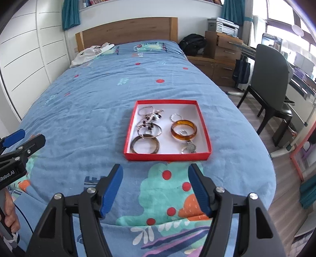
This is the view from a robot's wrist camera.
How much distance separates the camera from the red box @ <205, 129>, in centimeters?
Maybe 31.1 cm.
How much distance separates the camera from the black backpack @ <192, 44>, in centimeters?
Maybe 133.8 cm.
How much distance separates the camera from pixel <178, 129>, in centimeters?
Maybe 36.1 cm.
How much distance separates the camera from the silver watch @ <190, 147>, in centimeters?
Maybe 30.6 cm.
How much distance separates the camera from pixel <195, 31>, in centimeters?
Maybe 139.6 cm.
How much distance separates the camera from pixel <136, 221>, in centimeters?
Maybe 19.8 cm.
